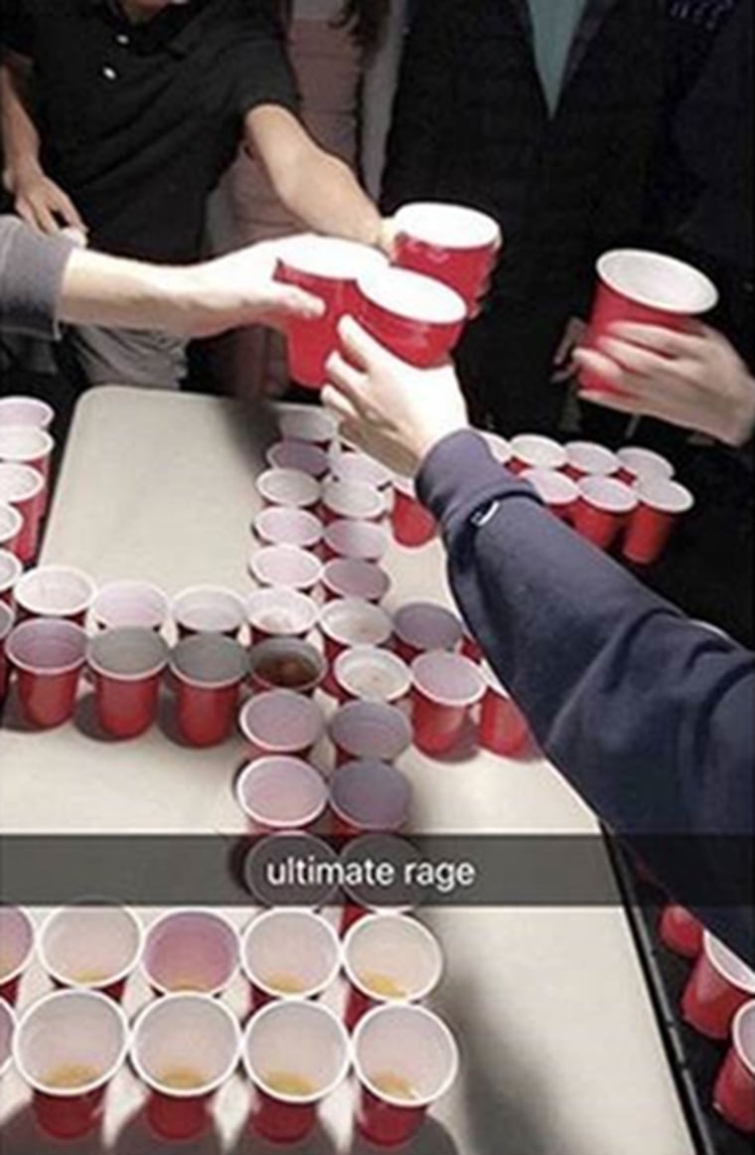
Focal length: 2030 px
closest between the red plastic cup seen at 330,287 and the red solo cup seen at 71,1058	The red solo cup
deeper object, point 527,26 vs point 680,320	Point 527,26
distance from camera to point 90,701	5.8ft
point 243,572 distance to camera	6.4ft
